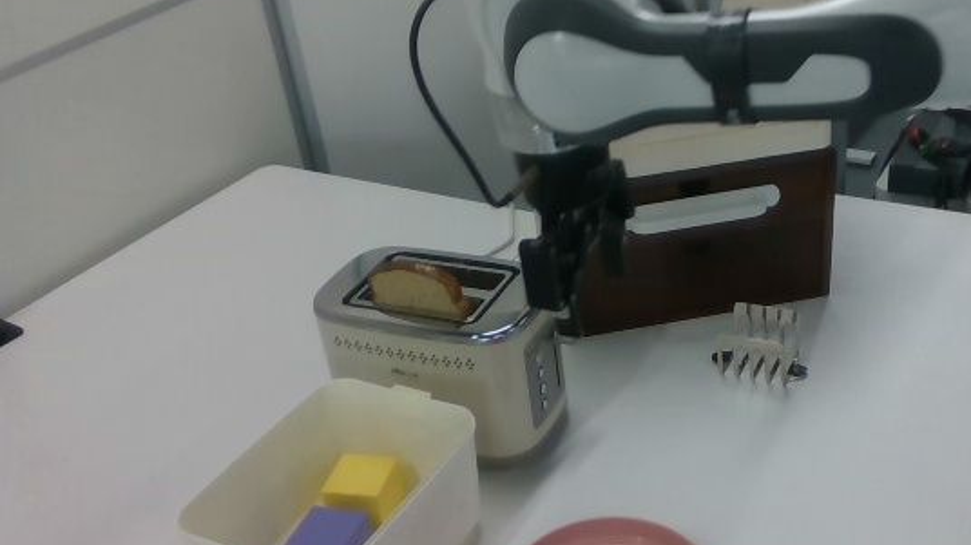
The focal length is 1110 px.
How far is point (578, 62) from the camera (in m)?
0.646
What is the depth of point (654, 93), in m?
0.648
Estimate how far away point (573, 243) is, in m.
0.877
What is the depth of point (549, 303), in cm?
86.3
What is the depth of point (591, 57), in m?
0.643
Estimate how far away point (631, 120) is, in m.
0.668
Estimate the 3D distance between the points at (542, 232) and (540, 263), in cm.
2.8
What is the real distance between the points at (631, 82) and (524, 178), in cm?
21.9
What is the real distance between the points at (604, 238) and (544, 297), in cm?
11.3
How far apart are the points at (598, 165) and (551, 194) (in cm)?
4.2
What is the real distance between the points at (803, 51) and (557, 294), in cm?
32.0
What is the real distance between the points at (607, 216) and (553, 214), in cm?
7.1
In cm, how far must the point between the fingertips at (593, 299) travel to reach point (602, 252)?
4.7
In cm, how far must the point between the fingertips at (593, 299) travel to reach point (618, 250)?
4.9
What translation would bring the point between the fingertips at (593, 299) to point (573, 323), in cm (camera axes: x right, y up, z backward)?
-1.7, -1.9, 4.4
